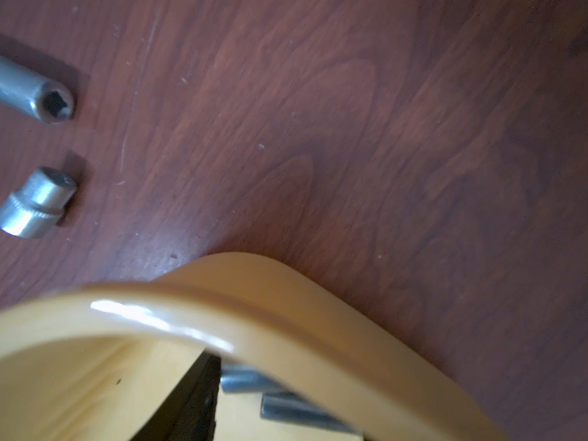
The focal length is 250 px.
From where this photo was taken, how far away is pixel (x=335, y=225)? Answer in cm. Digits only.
9.4
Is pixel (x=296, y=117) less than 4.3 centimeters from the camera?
no
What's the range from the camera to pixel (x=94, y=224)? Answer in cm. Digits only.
9.8
